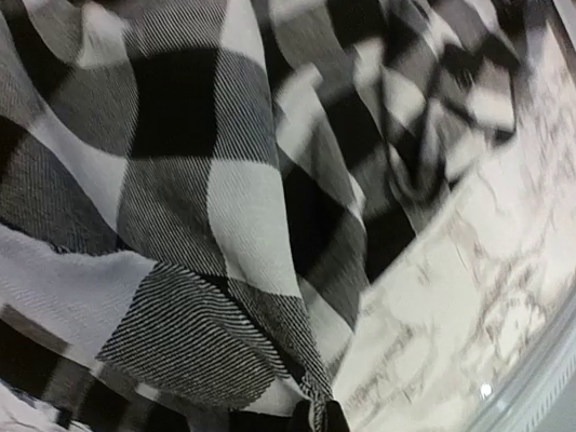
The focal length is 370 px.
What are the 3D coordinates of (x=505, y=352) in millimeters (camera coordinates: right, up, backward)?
(192, -121, -268)

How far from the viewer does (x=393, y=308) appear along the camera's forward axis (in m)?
0.222

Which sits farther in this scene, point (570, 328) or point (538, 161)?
point (570, 328)

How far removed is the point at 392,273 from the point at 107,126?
18.2 cm

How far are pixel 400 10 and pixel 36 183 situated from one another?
0.792 feet

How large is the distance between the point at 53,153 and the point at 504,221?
315 millimetres

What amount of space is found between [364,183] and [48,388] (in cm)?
20.3

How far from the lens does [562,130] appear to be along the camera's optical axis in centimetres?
31.7

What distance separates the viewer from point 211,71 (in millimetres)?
143

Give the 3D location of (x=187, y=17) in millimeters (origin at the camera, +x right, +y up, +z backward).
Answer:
(-47, 90, -146)

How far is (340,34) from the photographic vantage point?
0.199m

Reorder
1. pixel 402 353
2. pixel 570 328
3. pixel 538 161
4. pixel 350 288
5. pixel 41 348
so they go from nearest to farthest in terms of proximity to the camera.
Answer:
pixel 41 348 → pixel 350 288 → pixel 402 353 → pixel 538 161 → pixel 570 328

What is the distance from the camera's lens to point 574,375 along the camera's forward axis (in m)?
0.330

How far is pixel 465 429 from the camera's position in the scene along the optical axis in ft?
0.822

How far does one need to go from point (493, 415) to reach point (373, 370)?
16.6cm

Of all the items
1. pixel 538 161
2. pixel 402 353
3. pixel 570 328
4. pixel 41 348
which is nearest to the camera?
pixel 41 348

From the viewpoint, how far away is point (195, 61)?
14.3cm

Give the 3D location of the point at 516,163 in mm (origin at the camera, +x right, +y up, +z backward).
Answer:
(201, 48, -277)

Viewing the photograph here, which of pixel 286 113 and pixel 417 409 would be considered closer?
pixel 286 113

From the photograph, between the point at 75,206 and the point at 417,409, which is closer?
the point at 75,206

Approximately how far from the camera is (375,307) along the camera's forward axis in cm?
21.8

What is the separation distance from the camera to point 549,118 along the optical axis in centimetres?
30.7

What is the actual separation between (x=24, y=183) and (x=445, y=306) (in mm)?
267
